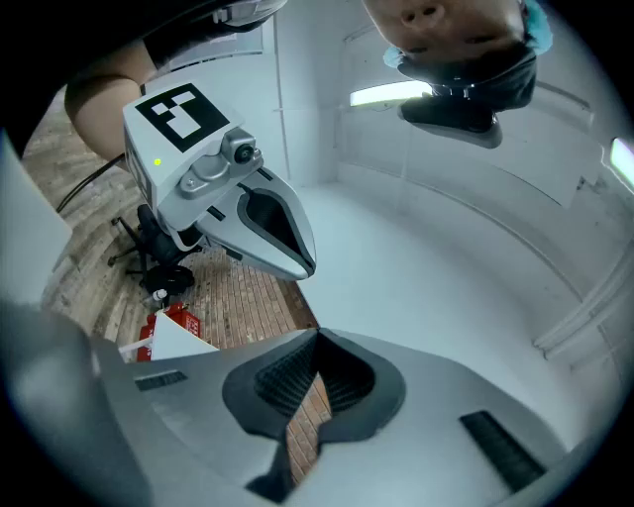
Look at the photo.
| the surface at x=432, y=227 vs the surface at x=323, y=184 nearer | the surface at x=432, y=227 |
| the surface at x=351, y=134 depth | 6.9 ft |
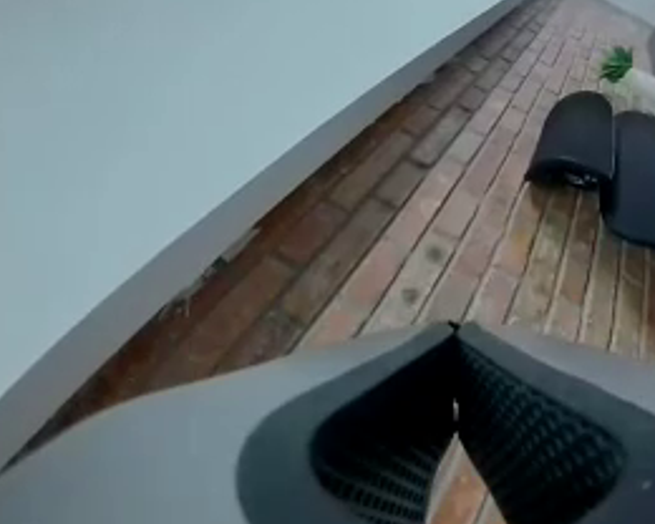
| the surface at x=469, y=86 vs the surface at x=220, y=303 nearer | the surface at x=220, y=303 |
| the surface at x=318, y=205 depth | 2.0 ft |
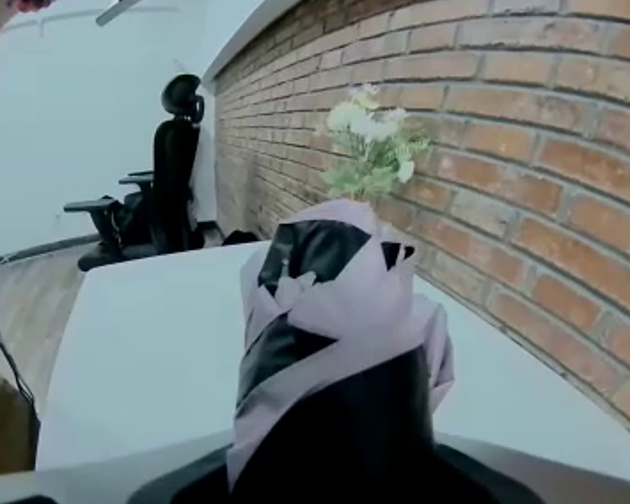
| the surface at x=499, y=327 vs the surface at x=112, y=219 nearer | the surface at x=499, y=327 |
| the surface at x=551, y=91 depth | 0.9 ft |
